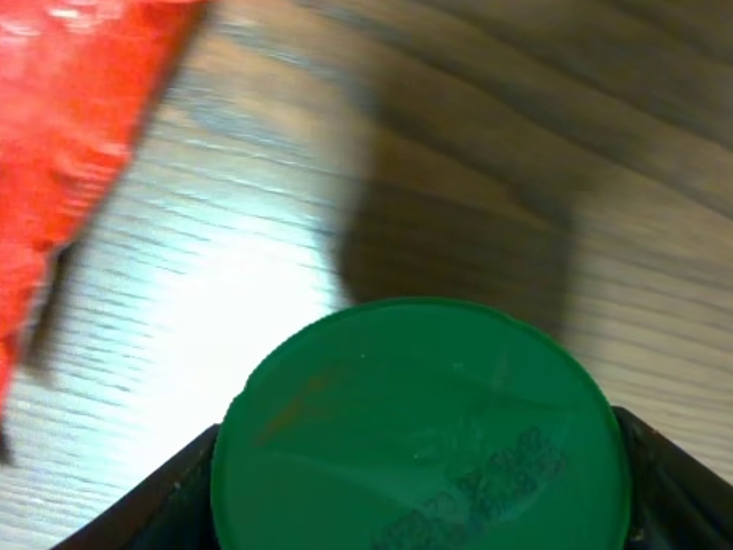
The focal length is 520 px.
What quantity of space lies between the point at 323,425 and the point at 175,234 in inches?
3.41

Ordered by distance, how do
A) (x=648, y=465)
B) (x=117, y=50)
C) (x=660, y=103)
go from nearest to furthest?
1. (x=648, y=465)
2. (x=117, y=50)
3. (x=660, y=103)

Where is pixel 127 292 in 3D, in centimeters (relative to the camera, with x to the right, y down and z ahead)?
(-6.3, 0.5, 14.4)

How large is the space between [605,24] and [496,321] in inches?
3.48

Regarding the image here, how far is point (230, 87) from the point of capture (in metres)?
0.128

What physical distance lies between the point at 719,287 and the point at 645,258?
0.078ft

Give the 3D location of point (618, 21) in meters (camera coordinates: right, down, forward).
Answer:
(0.060, -0.061, 0.119)

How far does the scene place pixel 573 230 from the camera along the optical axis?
13.4 centimetres

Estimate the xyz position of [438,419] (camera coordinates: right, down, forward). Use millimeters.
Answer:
(10, 19, 69)

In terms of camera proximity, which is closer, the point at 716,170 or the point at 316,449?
the point at 316,449

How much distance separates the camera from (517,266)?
0.137 meters

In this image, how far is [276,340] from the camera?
146 mm

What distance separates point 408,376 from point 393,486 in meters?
0.015

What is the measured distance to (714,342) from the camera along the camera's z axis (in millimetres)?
141

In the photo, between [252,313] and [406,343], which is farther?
[252,313]

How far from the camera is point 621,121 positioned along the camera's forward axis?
0.125 metres

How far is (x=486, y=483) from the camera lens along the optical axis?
0.214 ft

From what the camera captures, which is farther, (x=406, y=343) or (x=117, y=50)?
(x=117, y=50)

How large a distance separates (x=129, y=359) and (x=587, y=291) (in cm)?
12.8

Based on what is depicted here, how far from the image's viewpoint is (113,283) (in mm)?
143

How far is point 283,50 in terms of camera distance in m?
0.125

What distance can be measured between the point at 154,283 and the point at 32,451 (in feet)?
0.219

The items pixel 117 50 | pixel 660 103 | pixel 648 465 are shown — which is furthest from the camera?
pixel 660 103
